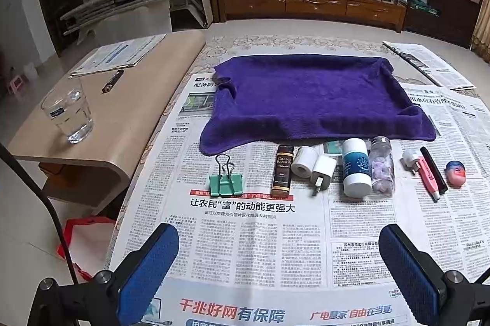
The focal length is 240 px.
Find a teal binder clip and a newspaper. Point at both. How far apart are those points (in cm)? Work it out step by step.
Teal binder clip: pixel (225, 184), depth ≈ 29.5 cm
Newspaper: pixel (275, 295), depth ≈ 21.9 cm
Gap in the image plane ≈ 12.5 cm
Depth gap = 29.5 − 21.9 = 7.6 cm
Total distance = √(gap in the image plane² + depth gap²) = √(12.5² + 7.6²) = 14.6 cm
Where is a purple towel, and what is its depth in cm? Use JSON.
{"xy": [273, 97], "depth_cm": 42.7}
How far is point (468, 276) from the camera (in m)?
0.211
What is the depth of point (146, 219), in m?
0.269
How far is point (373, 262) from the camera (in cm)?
24.0
